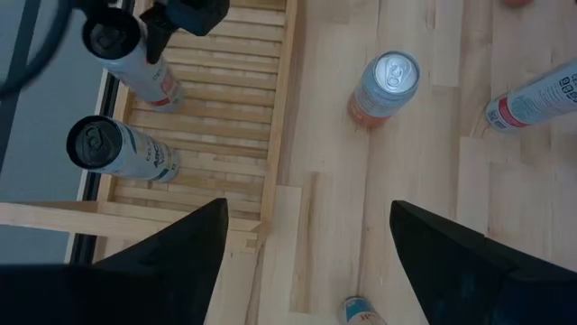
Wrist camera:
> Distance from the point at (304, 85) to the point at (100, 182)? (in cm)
33.7 cm or so.
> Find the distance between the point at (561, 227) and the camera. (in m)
It's 0.425 m away.
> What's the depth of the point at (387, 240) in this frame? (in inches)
Looks like 16.7 in.
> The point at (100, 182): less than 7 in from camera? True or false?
false
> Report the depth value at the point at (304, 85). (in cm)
The point at (304, 85) sits about 45.5 cm away.
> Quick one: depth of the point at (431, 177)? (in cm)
About 43.6 cm from the camera.
